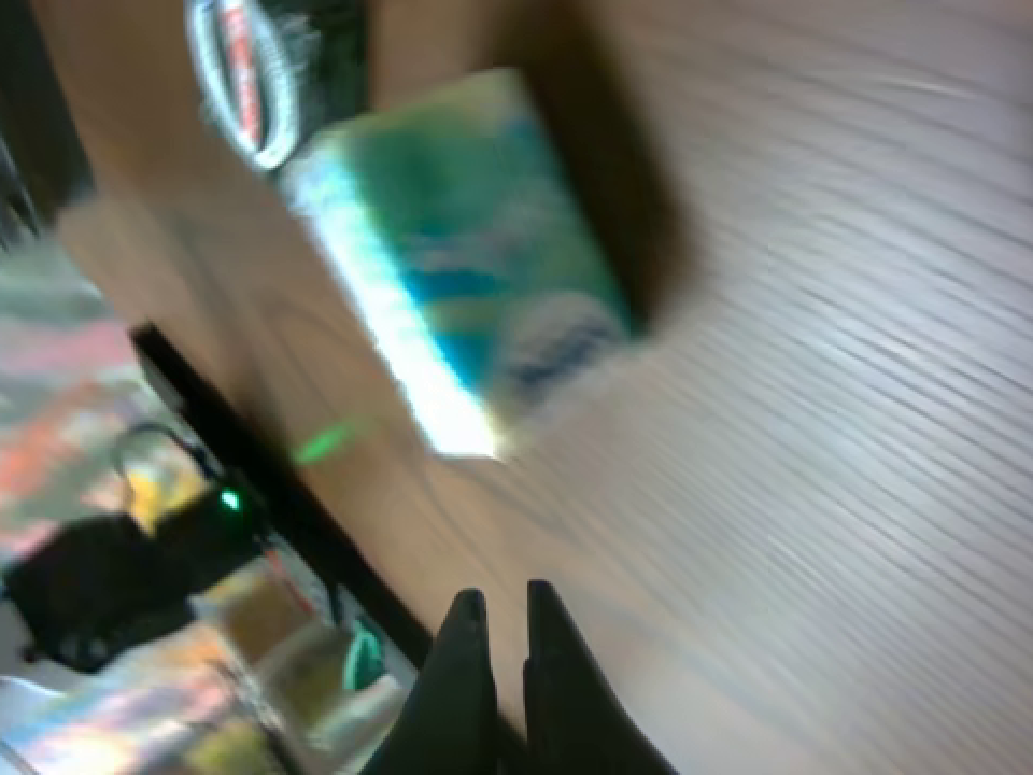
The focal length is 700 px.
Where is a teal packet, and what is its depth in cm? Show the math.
Position in the image: (433, 203)
Edge pixels: (390, 111), (539, 409)
Span in pixels = sqrt((539 - 390)^2 + (409 - 111)^2) = 333 px
Actual span ≈ 6.9 cm
Depth = focal length * actual span / span in pixels = 700 * 6.9 / 333 = 14.5 cm
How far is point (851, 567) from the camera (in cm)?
15.7
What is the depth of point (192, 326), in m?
0.488
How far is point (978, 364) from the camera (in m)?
0.116
